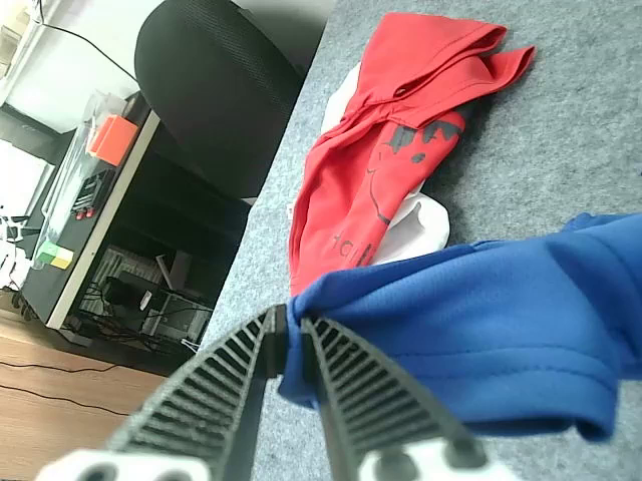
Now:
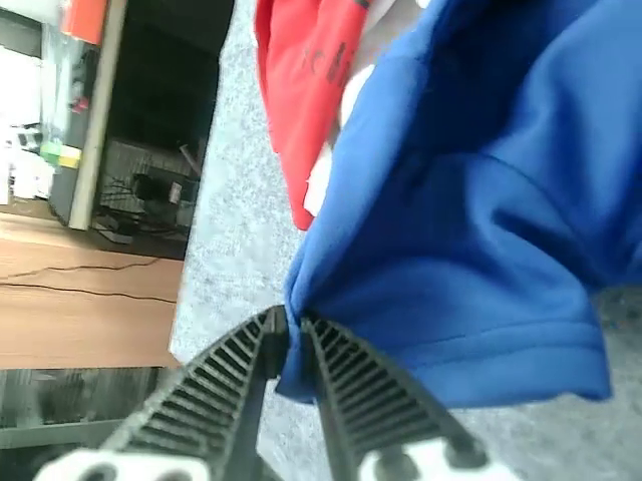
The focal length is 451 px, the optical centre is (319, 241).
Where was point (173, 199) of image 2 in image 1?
[143, 307]
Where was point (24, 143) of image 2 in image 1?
[13, 236]
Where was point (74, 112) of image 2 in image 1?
[76, 218]
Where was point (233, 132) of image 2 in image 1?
[253, 274]
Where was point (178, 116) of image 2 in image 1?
[171, 234]
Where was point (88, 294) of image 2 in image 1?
[32, 395]
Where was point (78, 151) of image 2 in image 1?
[72, 254]
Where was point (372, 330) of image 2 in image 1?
hidden
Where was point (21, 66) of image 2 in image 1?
[22, 162]
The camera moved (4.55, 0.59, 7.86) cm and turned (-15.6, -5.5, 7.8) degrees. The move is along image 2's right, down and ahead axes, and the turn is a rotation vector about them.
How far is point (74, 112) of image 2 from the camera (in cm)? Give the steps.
Match in image 1: (76, 218)
Lens distortion: small
Without the rotation = (76, 218) rotated by (15.6, 5.5, -7.8) degrees = (112, 125)
Shift in x = 112 - 74 = 38 px
Pixels from centre = 112 - 319 = -207 px
Depth = (focal length * move right - pixels from centre * move ahead) / shift = (451 * 4.55 - (-207) * 7.86) / 38 = (2052.05 - (-1627.02)) / 38 = 3679.07 / 38 = 96.8 cm
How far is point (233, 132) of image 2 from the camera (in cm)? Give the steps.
Match in image 1: (253, 274)
Lens distortion: small
Without the rotation = (253, 274) rotated by (15.6, 5.5, -7.8) degrees = (293, 156)
Shift in x = 293 - 233 = 60 px
Pixels from centre = 293 - 319 = -26 px
Depth = (focal length * move right - pixels from centre * move ahead) / shift = (451 * 4.55 - (-26) * 7.86) / 60 = (2052.05 - (-204.36)) / 60 = 2256.41 / 60 = 37.6 cm
